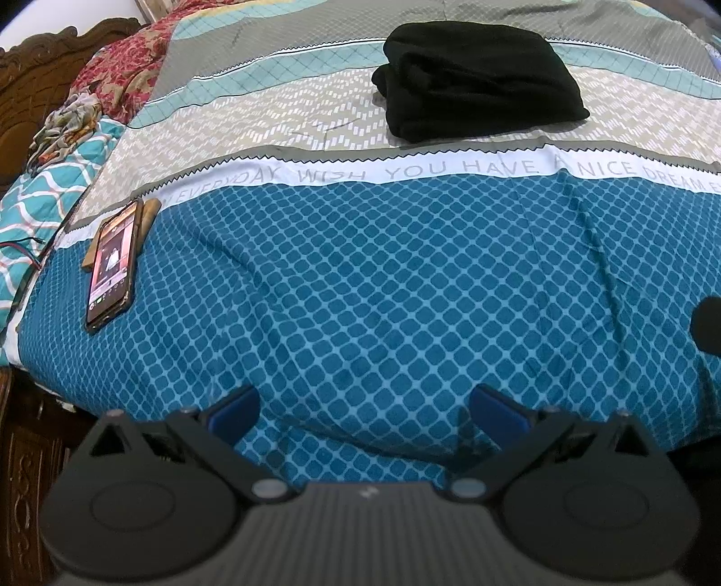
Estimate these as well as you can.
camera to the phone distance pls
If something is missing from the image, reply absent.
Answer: about 0.271 metres
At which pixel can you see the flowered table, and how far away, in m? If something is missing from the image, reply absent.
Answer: absent
